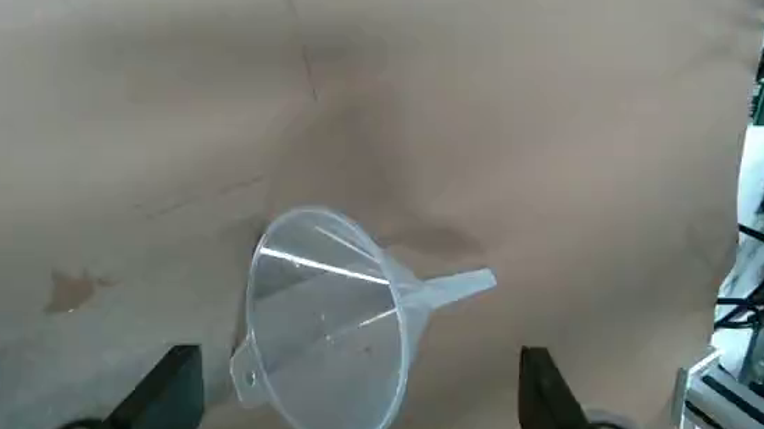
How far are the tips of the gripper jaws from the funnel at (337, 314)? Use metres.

0.101 metres

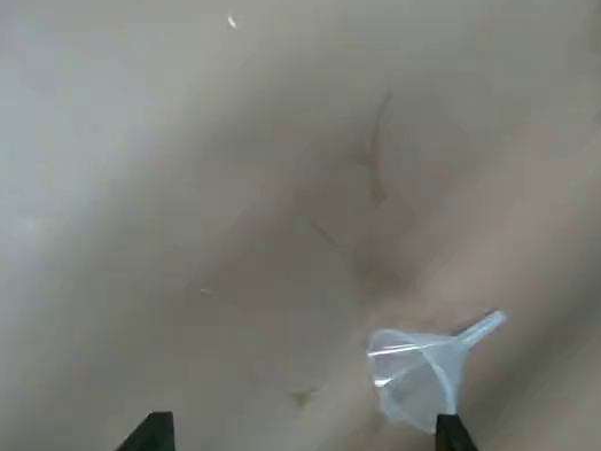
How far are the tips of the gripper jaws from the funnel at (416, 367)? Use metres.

0.258 metres

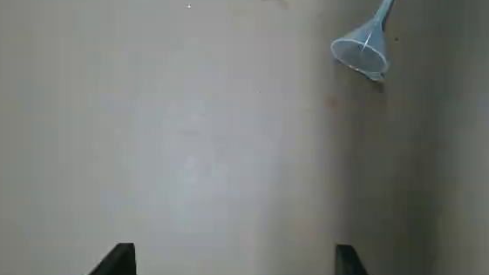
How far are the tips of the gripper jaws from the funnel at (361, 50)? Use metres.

0.448 metres

